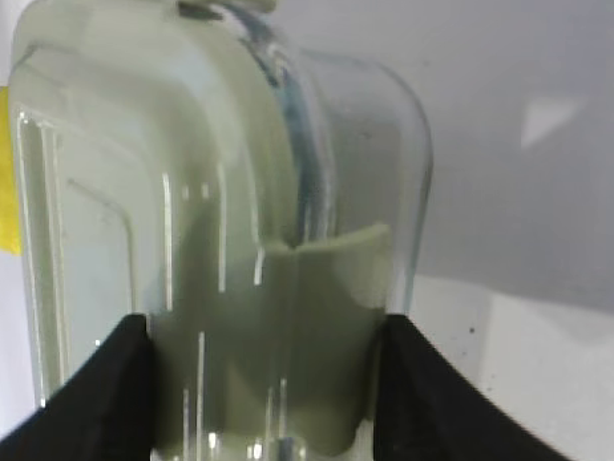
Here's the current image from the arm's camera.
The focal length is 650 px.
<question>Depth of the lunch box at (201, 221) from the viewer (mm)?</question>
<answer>96 millimeters</answer>
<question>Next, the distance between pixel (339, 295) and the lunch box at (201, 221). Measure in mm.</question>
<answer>23 millimeters</answer>
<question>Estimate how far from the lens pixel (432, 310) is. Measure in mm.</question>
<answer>153 millimeters</answer>
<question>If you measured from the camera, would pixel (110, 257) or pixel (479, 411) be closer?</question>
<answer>pixel (479, 411)</answer>
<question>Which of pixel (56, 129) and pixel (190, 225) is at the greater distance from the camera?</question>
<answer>pixel (56, 129)</answer>
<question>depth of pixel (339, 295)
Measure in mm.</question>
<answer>98 millimeters</answer>
